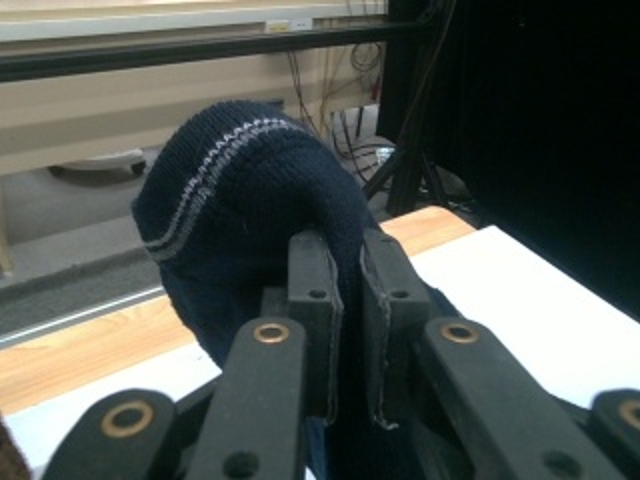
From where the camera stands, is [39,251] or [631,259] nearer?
[631,259]

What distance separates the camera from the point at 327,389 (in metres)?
0.077

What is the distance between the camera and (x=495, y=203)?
5.117 feet

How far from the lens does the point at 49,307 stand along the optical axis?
1212 mm

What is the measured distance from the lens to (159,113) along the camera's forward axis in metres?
1.334

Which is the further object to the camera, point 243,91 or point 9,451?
point 243,91

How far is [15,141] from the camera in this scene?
3.750 ft

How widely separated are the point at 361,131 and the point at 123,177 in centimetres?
113.0

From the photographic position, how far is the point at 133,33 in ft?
3.692

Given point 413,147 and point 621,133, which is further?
point 413,147

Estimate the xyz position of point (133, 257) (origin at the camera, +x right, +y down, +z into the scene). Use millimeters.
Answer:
(-621, 56, 1405)

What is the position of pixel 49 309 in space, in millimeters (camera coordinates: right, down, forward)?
(-785, 200, 1208)

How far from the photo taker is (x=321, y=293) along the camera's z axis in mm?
79

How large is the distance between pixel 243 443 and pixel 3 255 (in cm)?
154.6

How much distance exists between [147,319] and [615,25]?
122.7 cm

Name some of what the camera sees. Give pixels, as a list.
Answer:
- knit (255,201)

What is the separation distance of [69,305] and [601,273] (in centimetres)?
152.5

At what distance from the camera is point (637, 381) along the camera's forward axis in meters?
0.446
